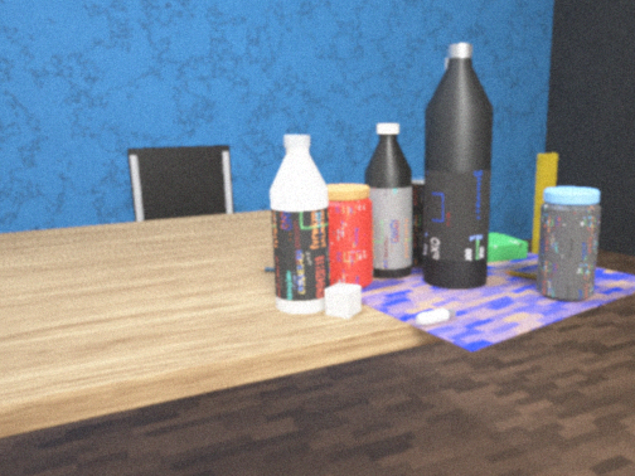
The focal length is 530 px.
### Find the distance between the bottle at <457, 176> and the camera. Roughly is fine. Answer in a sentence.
The bottle at <457, 176> sits about 661 mm away.

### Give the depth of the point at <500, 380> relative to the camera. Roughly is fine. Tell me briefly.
Around 1902 mm.

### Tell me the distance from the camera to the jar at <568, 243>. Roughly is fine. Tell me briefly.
608 mm.

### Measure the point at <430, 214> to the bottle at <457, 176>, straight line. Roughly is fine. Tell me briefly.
Looks like 64 mm.

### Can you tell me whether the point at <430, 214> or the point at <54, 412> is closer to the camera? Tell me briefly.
The point at <54, 412>.

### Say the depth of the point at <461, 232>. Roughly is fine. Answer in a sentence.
The point at <461, 232> sits about 675 mm away.

